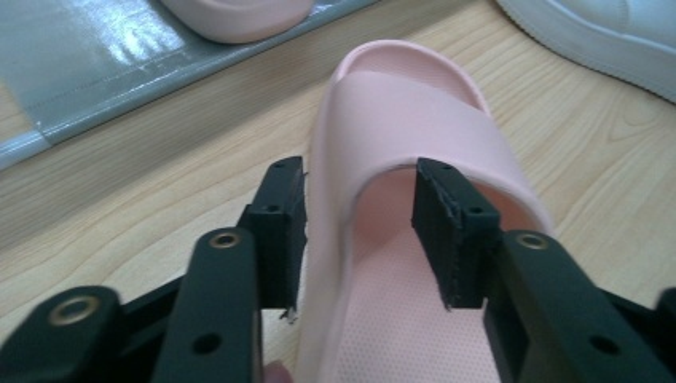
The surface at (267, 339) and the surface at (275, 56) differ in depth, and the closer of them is the surface at (267, 339).
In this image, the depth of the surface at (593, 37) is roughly 26.3 cm.
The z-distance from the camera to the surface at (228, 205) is 18.3 cm.
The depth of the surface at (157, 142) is 19.4 cm.
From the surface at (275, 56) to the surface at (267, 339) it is 18.0 cm.
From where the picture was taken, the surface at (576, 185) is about 22.1 cm away.
